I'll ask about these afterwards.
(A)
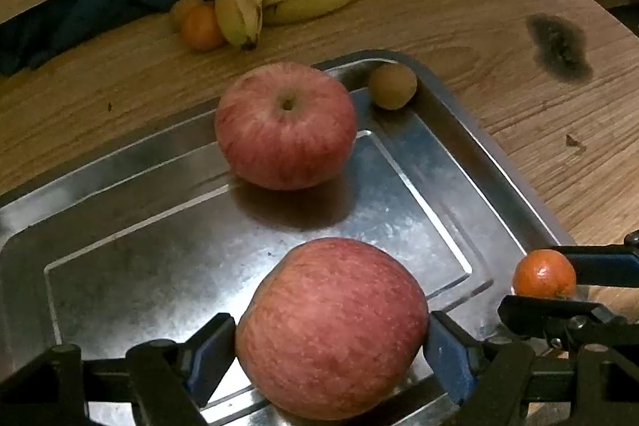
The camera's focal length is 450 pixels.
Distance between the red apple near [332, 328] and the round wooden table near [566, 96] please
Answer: 25.5 centimetres
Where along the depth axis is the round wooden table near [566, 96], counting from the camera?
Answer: 27.7 centimetres
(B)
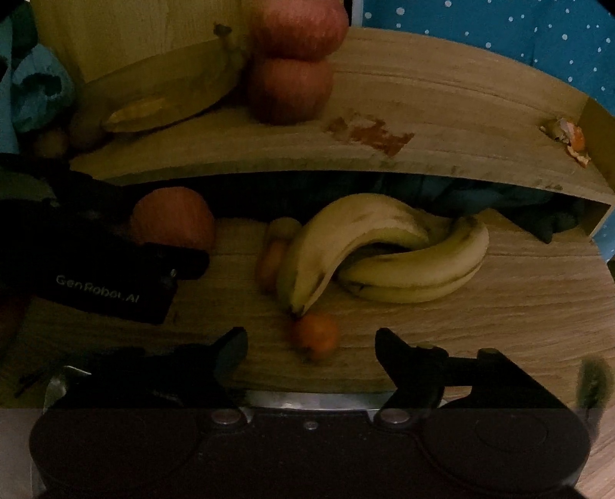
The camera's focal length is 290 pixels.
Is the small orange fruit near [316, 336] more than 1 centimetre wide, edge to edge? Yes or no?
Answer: yes
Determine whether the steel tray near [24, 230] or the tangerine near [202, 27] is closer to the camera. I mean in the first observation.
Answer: the steel tray
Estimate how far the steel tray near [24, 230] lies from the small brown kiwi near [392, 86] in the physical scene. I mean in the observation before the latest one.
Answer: 23.3 centimetres
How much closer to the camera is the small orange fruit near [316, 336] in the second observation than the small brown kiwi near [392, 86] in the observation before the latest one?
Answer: 9.5 centimetres
